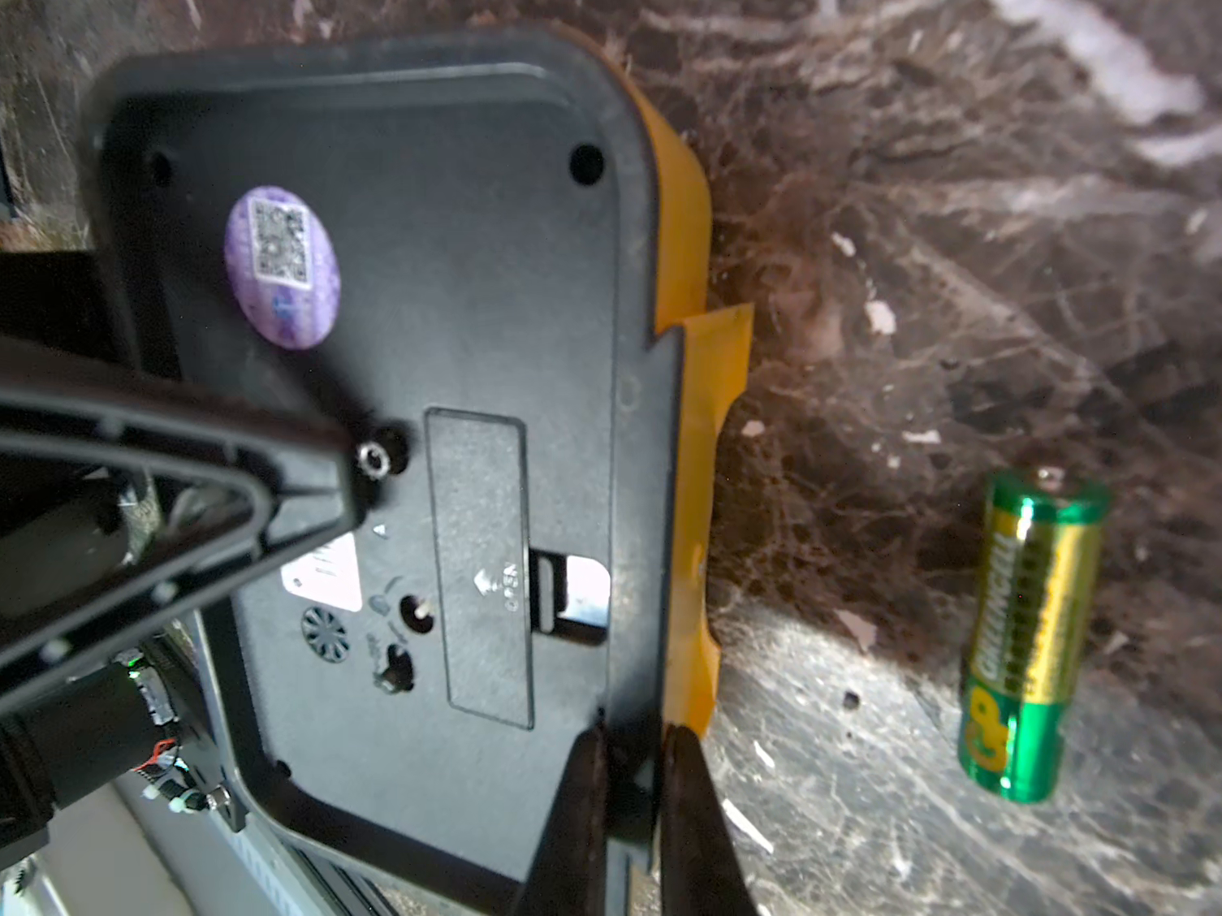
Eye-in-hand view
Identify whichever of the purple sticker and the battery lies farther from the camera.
The purple sticker.
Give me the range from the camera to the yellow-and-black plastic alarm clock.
Around 9.3 centimeters.
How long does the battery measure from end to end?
Around 4.6 centimeters.
